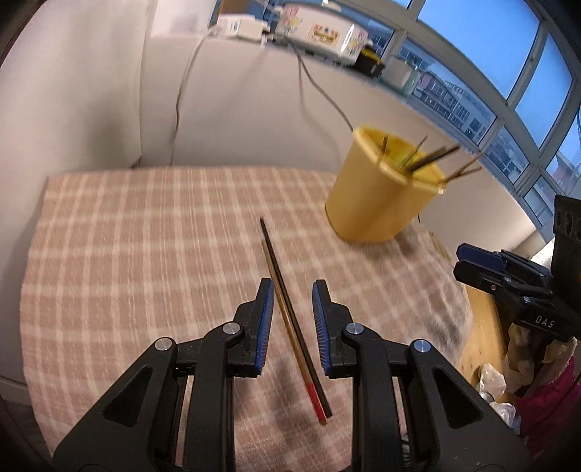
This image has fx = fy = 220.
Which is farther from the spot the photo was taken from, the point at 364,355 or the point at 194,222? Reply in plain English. Between the point at 364,355 and the point at 194,222, the object deeper in the scene is the point at 194,222.
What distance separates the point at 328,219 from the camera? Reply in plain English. Seen from the camera, the point at 328,219 lies at a depth of 31.2 cm.
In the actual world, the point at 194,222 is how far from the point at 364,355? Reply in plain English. Going straight from the point at 194,222 to the point at 364,355 covers 23.5 cm.
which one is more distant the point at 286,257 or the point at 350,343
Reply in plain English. Of the point at 286,257 and the point at 350,343, the camera is farther from the point at 286,257.
